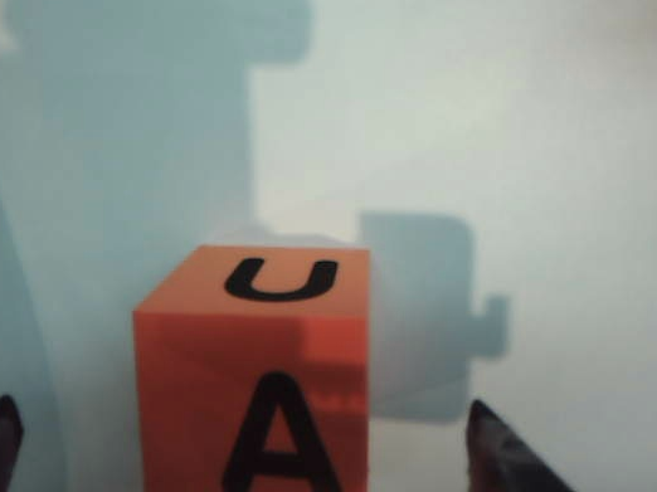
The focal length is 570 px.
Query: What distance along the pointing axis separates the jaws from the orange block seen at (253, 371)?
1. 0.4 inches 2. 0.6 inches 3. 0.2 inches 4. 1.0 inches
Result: 4
